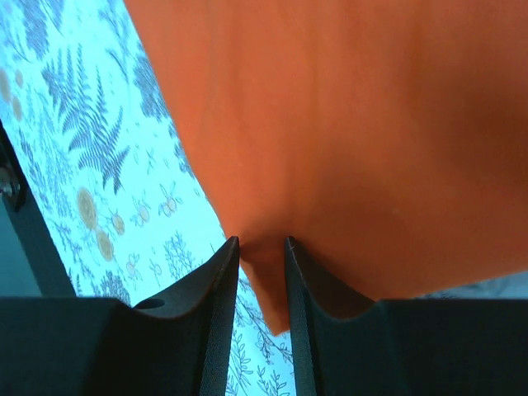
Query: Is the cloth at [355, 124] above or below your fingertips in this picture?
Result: Above.
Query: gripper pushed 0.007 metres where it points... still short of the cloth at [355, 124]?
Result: Yes.
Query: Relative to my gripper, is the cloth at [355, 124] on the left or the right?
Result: Right.
